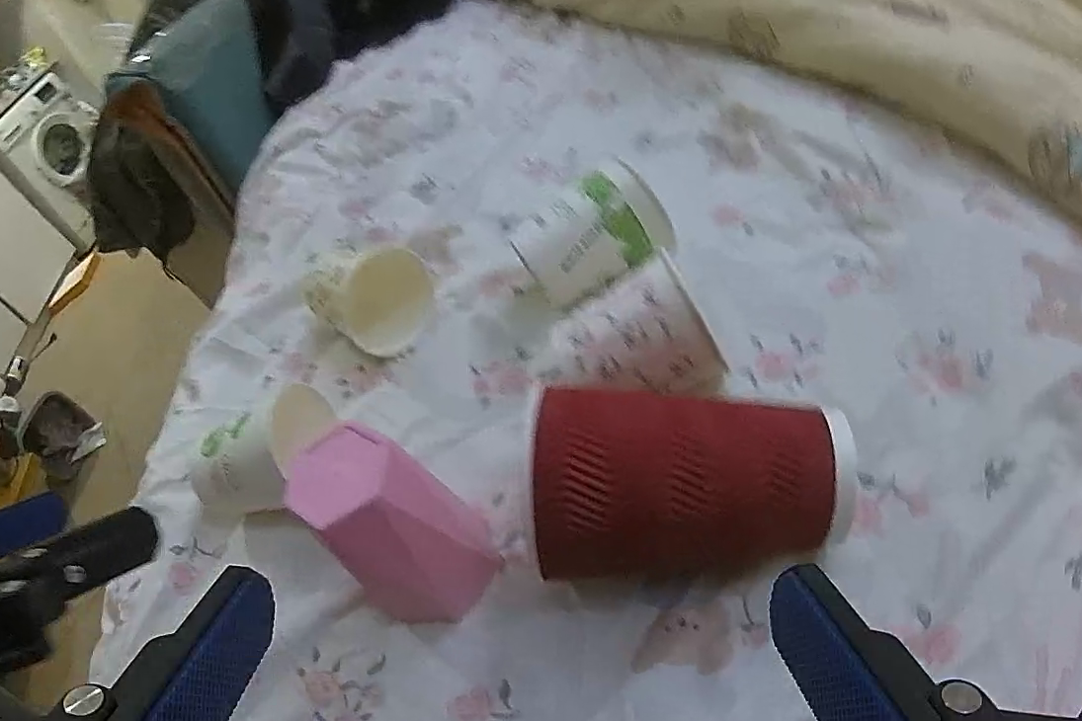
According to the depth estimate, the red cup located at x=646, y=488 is 21.4 centimeters from the camera.
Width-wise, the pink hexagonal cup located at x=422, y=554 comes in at 5.4 centimeters.
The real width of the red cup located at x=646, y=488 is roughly 7.0 centimeters.
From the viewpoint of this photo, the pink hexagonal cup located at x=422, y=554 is 24.2 centimeters away.
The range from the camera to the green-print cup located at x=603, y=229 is 32.6 centimeters.
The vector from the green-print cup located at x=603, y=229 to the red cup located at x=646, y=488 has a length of 16.8 centimeters.
